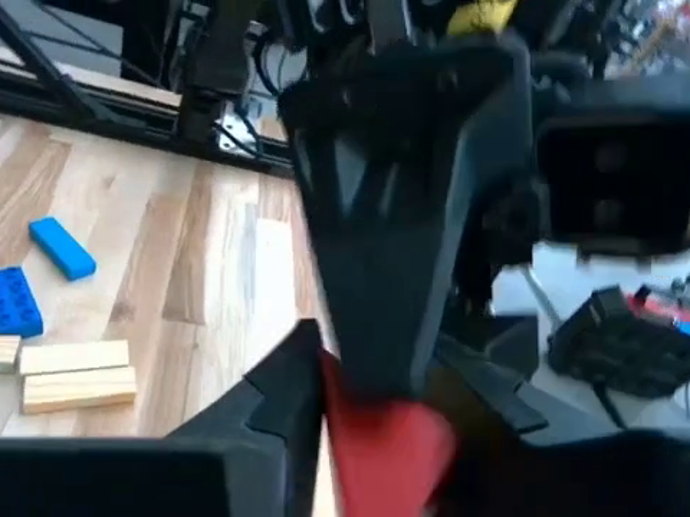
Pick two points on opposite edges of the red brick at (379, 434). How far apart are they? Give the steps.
True span ≈ 2.1 cm
Edges: (330, 439), (450, 427)
Span in the image = √((450 − 330)² + (439 − 427)²) = 121 px
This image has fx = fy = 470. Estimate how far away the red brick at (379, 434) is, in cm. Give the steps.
Depth = focal length × true span ÷ span in the image = 470 × 2.1 ÷ 121 = 8.2 cm
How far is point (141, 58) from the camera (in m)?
0.87
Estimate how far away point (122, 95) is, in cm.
67.8
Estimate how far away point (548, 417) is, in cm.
6.3
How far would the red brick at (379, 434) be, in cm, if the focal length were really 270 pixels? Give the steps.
Depth = focal length × true span ÷ span in the image = 270 × 2.1 ÷ 121 = 4.7 cm
